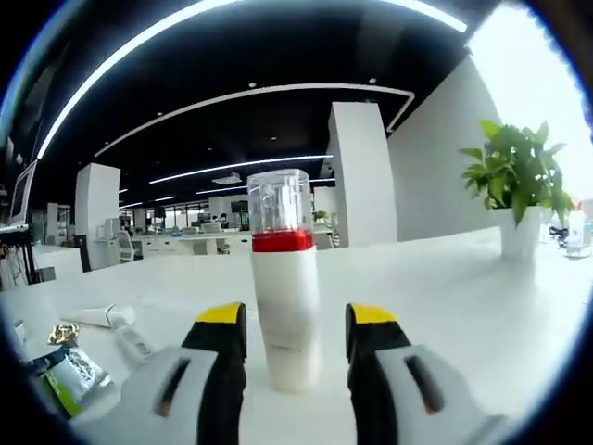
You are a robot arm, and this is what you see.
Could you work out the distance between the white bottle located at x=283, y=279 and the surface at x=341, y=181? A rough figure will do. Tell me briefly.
~2.5 m

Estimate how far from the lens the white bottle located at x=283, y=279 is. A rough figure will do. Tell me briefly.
The white bottle located at x=283, y=279 sits about 0.1 m away.

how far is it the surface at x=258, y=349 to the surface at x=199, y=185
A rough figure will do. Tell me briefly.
About 4.7 m, straight-line.

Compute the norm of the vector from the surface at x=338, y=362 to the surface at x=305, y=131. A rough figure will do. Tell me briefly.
3.6 m

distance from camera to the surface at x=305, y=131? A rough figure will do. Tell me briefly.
Depth: 3.3 m.

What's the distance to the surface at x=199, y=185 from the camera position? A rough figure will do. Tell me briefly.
The camera is 4.2 m from the surface at x=199, y=185.

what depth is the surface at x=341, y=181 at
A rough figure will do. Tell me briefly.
It's roughly 2.5 m from the lens.

